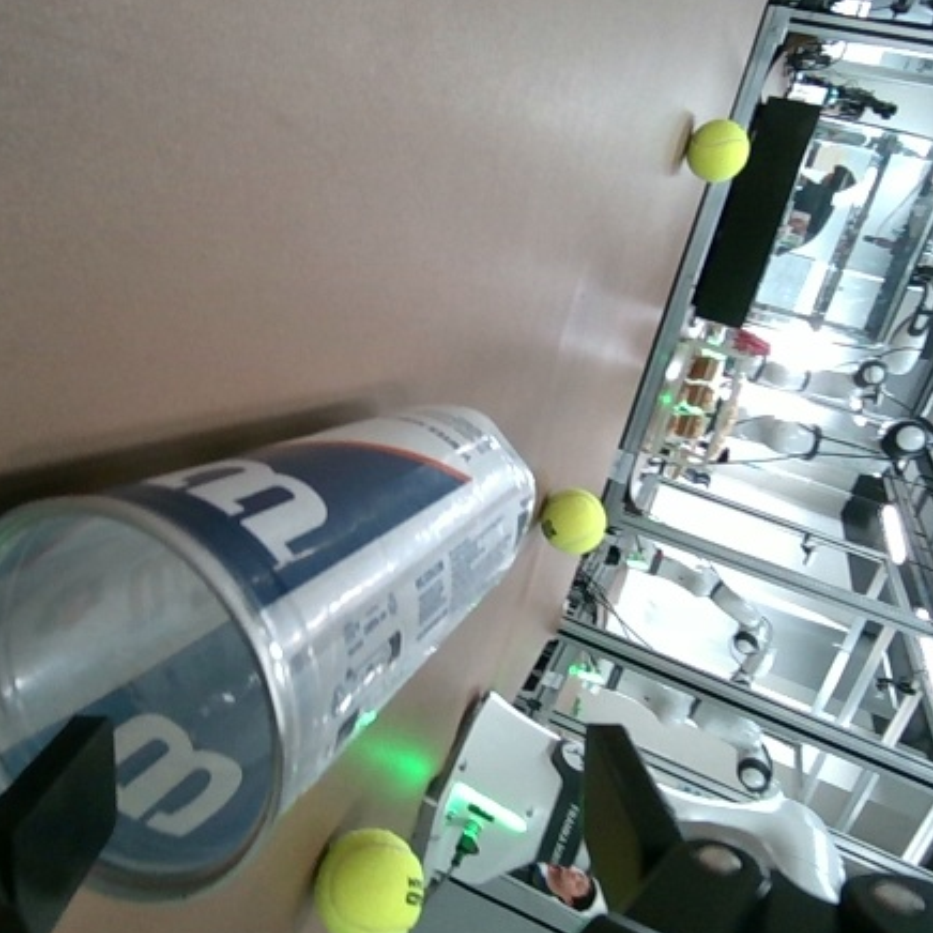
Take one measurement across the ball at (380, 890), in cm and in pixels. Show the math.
True size: about 6.3 cm
Opposite edges: (315, 890), (422, 890)
Size in pixels = 422 - 315 = 107 px
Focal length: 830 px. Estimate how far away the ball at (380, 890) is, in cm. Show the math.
Depth = focal length * true size / size in pixels = 830 * 6.3 / 107 = 48.9 cm
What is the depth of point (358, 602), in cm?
17.3
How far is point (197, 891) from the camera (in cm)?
15.3
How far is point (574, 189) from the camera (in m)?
0.52
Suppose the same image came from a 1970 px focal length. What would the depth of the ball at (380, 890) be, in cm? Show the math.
Depth = focal length * true size / size in pixels = 1970 * 6.3 / 107 = 116.0 cm
